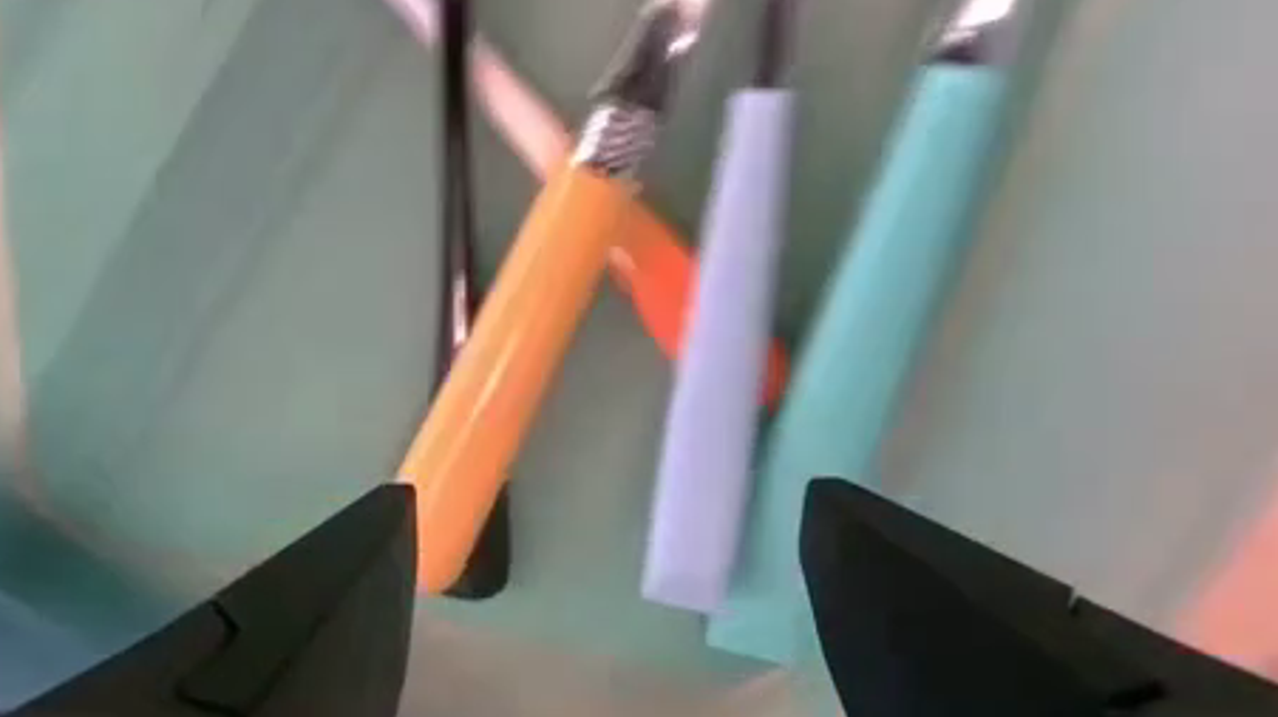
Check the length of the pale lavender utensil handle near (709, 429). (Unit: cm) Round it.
8 cm
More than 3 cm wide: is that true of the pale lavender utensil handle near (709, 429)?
nope
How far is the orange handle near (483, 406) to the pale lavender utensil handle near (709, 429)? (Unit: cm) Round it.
4 cm
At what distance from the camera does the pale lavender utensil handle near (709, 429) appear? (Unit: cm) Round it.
15 cm
